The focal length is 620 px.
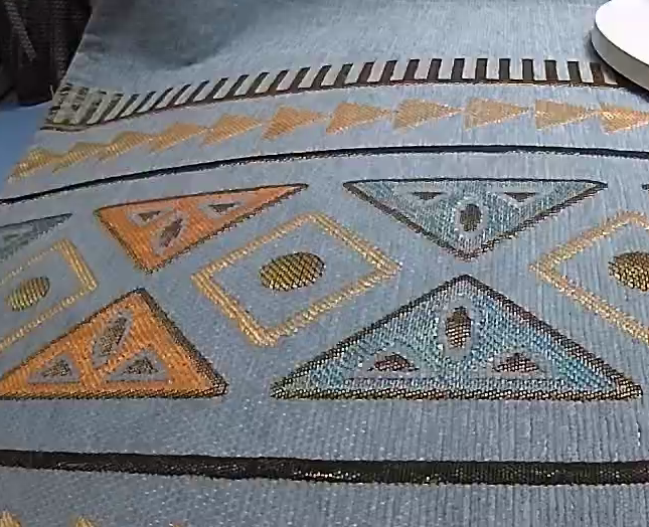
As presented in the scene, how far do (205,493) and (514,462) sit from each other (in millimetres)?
67

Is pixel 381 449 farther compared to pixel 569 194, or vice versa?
pixel 569 194

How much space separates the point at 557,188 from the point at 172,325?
0.123 m

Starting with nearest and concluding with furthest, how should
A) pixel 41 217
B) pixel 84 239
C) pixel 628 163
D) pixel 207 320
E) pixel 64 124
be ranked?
1. pixel 207 320
2. pixel 628 163
3. pixel 84 239
4. pixel 41 217
5. pixel 64 124

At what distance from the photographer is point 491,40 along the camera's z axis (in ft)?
0.948

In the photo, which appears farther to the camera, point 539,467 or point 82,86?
point 82,86

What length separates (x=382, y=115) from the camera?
239 mm

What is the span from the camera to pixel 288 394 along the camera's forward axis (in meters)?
0.144

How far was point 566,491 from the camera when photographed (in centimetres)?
11.0

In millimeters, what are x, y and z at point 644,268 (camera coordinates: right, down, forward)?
(86, -1, 153)

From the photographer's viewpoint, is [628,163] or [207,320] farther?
[628,163]

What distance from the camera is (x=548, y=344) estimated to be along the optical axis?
13.9cm

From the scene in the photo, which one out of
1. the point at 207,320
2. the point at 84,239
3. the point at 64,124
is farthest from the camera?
the point at 64,124

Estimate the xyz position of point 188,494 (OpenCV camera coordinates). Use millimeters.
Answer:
(-32, 49, 128)

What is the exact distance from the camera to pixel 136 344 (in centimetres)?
16.8

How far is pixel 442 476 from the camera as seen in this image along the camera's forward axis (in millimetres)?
119

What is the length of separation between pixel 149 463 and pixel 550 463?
0.300 ft

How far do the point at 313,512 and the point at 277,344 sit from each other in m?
0.049

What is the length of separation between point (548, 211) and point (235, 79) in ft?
0.590

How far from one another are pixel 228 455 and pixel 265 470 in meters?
0.010

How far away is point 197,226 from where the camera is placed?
8.07 inches

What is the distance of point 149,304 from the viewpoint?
0.590 feet

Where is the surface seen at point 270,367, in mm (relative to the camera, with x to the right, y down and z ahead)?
(-14, 25, 151)
